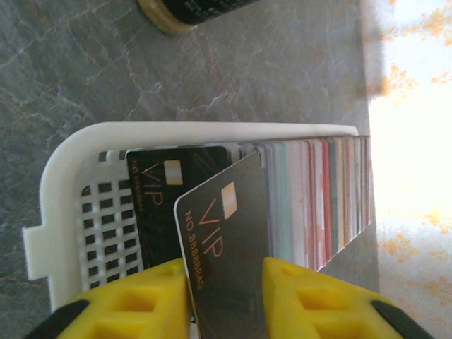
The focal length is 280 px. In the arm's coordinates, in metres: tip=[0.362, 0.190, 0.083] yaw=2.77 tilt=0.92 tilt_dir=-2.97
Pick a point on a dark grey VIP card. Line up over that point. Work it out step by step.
Dark grey VIP card: at (229, 234)
Where the gripper would land: (218, 267)
Error right in the picture ≈ 0.008 m
Error up in the picture ≈ 0.011 m
Picture right, in the arm's axes = (cos(yaw), sin(yaw)) = (cos(2.77), sin(2.77)) = (-0.932, 0.363)
Picture up, in the arm's axes = (-sin(yaw), cos(yaw)) = (-0.363, -0.932)
Move = error right × picture right + error up × picture up = 0.008 × (-0.932, 0.363) + 0.011 × (-0.363, -0.932) = (-0.011, -0.007) m
New position = tip + move = (0.362, 0.190) + (-0.011, -0.007) = (0.351, 0.183) m
Distance to move = √((-0.011)² + (-0.007)²) = 0.013 m
Lined up before moving (within 0.02 m)? 0.013 < 0.02, so yes
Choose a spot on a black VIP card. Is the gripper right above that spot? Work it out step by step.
Black VIP card: at (159, 201)
Where the gripper would land: (218, 267)
Error right in the picture ≈ -0.004 m
Error up in the picture ≈ 0.021 m
Picture right, in the arm's axes = (cos(yaw), sin(yaw)) = (cos(2.77), sin(2.77)) = (-0.932, 0.363)
Picture up, in the arm's axes = (-sin(yaw), cos(yaw)) = (-0.363, -0.932)
Move = error right × picture right + error up × picture up = -0.004 × (-0.932, 0.363) + 0.021 × (-0.363, -0.932) = (-0.004, -0.021) m
New position = tip + move = (0.362, 0.190) + (-0.004, -0.021) = (0.358, 0.169) m
Distance to move = √((-0.004)² + (-0.021)²) = 0.021 m
Lined up (within 0.02 m)? 0.021 ≥ 0.02, so no
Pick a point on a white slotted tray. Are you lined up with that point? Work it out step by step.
White slotted tray: at (64, 183)
Where the gripper would land: (218, 267)
Error right in the picture ≈ -0.041 m
Error up in the picture ≈ 0.031 m
Picture right, in the arm's axes = (cos(yaw), sin(yaw)) = (cos(2.77), sin(2.77)) = (-0.932, 0.363)
Picture up, in the arm's axes = (-sin(yaw), cos(yaw)) = (-0.363, -0.932)
Move = error right × picture right + error up × picture up = -0.041 × (-0.932, 0.363) + 0.031 × (-0.363, -0.932) = (0.027, -0.044) m
New position = tip + move = (0.362, 0.190) + (0.027, -0.044) = (0.389, 0.146) m
Distance to move = √(0.027² + (-0.044)²) = 0.052 m
Lined up (within 0.02 m)? 0.052 ≥ 0.02, so no
